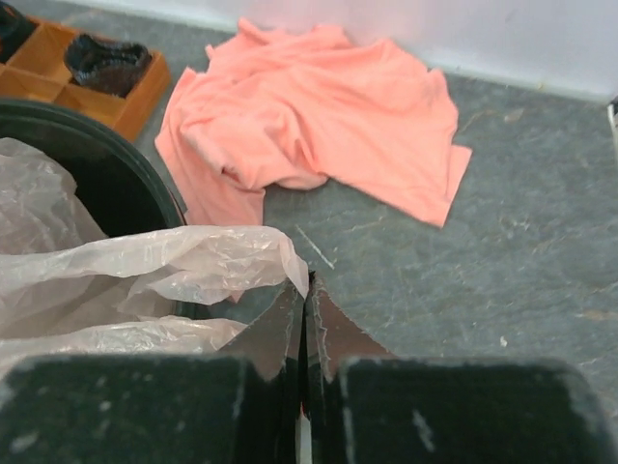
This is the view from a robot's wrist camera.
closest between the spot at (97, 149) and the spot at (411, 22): The spot at (97, 149)
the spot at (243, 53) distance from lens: 57.6 cm
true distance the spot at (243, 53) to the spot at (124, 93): 17.0 cm
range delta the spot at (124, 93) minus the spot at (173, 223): 30.8 cm
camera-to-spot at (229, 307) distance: 45.5 cm
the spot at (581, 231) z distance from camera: 50.8 cm
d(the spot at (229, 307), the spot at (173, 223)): 26.9 cm
